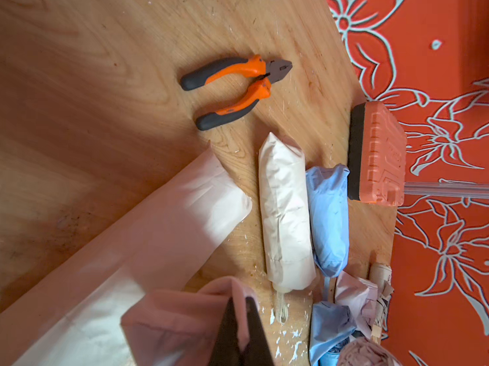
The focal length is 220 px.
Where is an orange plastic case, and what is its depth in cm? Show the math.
Pixel: (377, 152)
Opposite edges: (374, 203), (379, 102)
Size in pixels = sqrt((379 - 374)**2 + (203 - 102)**2) = 101 px
Actual size ~ 18.6 cm
Depth = focal length * actual size / size in pixels = 220 * 18.6 / 101 = 40.5 cm
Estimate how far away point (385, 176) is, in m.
0.47
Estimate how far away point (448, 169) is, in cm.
71.5
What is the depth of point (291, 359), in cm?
32.9
